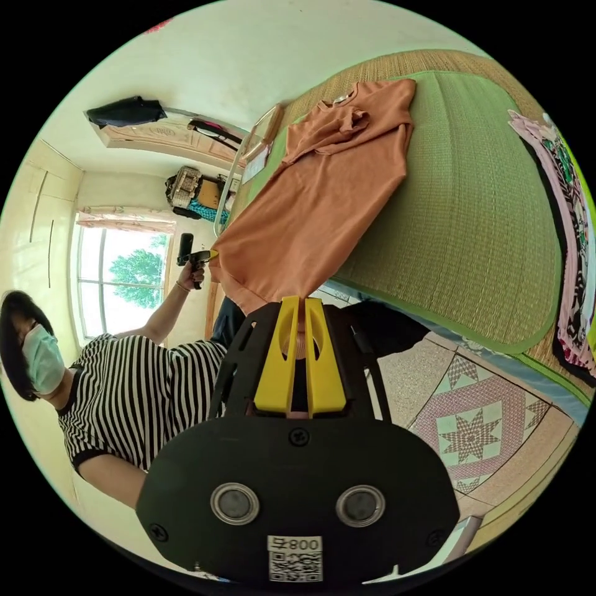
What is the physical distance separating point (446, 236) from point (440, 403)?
2.567 feet

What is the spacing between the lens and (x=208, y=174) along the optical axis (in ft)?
6.206

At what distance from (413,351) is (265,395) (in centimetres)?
87.1

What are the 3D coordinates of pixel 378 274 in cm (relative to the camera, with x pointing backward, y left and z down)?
(-29.9, -14.3, -4.9)

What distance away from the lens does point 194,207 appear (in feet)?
6.861

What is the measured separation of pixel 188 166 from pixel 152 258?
1.782 metres

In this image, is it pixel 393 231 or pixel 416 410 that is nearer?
pixel 393 231

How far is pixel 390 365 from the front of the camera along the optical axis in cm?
78.5

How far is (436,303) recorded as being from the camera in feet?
0.711

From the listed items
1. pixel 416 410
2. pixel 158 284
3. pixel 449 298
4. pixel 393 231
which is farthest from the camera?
pixel 158 284

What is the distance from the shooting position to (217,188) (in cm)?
208.4

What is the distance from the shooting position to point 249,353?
0.077m

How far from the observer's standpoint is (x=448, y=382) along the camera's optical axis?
1.803 ft

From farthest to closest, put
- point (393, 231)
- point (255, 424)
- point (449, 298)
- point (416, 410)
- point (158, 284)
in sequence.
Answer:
point (158, 284) → point (416, 410) → point (393, 231) → point (449, 298) → point (255, 424)

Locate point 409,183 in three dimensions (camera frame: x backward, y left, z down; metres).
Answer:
(-0.249, -0.209, -0.226)

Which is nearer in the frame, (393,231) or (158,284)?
(393,231)

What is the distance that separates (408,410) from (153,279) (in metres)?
3.976

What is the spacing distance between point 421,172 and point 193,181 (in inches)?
103.61

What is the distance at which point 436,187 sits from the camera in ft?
0.689

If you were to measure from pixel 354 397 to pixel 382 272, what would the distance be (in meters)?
0.281

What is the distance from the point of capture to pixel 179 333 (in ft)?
10.099

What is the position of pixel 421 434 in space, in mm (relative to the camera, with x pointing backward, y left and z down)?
(-581, -603, 657)

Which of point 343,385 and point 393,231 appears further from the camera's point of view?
point 393,231
